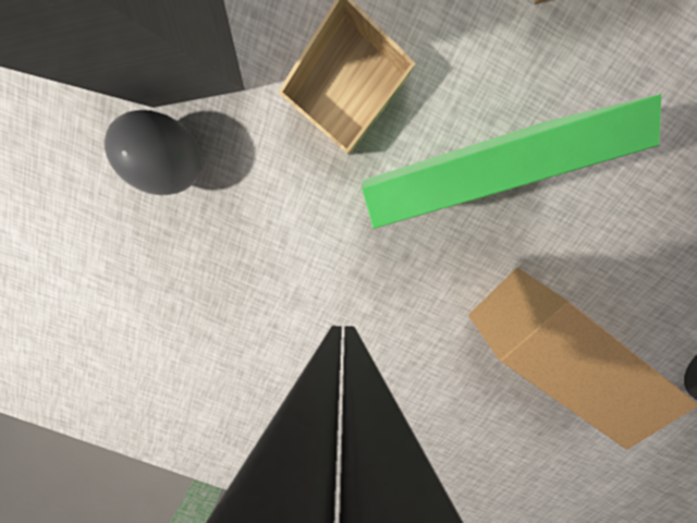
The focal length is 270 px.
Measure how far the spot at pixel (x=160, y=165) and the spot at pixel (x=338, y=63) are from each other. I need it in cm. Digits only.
13.9
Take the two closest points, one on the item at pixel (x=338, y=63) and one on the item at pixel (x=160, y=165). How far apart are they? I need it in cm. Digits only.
7.0
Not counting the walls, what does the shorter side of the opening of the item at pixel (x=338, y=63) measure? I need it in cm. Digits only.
5.5
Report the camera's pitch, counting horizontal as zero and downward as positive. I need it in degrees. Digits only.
70
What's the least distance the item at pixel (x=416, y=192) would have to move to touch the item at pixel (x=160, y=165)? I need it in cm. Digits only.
12.0
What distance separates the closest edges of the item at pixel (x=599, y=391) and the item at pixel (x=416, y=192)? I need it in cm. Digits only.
8.7
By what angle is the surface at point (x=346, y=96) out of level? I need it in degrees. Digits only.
0
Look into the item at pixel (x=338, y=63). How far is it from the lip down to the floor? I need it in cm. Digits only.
2.7
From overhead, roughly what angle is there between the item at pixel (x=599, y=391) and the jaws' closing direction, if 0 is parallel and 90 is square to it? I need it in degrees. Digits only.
34
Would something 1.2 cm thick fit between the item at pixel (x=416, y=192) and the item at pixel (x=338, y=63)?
yes
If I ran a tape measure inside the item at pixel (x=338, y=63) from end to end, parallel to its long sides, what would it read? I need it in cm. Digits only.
6.3
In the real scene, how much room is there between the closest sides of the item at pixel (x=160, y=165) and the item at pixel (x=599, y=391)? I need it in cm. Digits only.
25.6
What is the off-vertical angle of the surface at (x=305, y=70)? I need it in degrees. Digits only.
1
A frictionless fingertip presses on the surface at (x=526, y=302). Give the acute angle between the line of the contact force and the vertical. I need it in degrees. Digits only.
90
